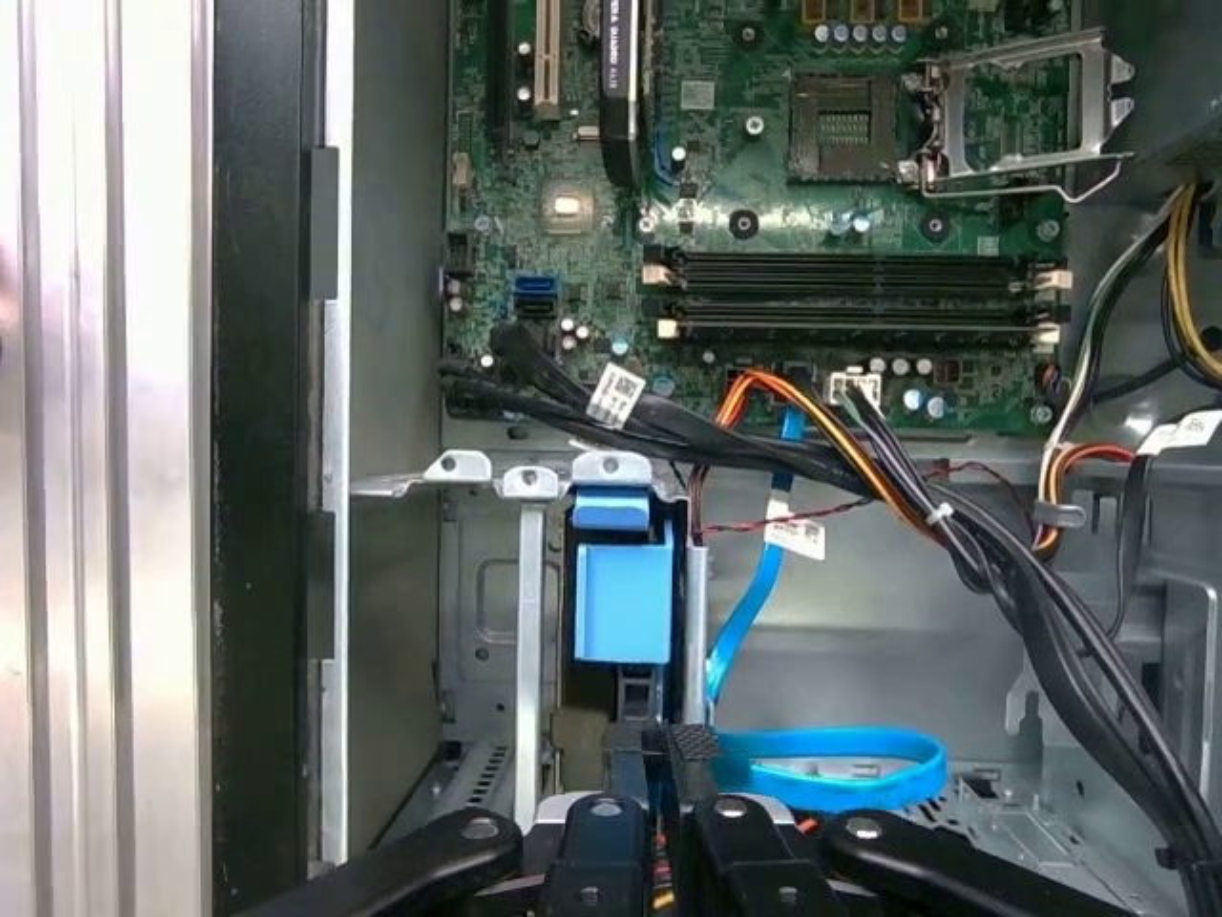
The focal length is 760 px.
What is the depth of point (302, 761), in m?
0.158
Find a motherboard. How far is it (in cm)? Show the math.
Location: (690, 195)
Endpoints: (447, 217), (1062, 217)
Apparent span = 1062 - 447 = 615 px
Real span ~ 24.2 cm
Distance = focal length * real span / apparent span = 760 * 24.2 / 615 = 29.9 cm
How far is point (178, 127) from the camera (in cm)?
33.3
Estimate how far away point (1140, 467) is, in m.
0.233
